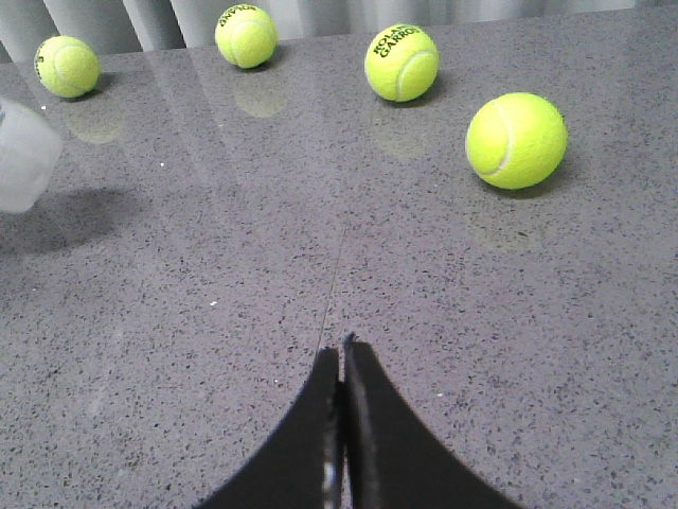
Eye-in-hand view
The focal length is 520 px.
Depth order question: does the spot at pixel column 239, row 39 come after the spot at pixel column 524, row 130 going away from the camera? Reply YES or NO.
YES

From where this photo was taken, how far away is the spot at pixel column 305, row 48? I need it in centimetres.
It's about 62.9 cm away.

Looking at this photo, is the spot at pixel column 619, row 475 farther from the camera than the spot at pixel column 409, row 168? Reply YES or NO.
NO

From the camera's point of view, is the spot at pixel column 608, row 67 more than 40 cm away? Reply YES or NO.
YES

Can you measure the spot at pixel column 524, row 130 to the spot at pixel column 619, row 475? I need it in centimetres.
Around 20.9 cm, point to point.

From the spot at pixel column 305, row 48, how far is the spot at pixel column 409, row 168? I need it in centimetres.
Straight line: 28.2 cm.

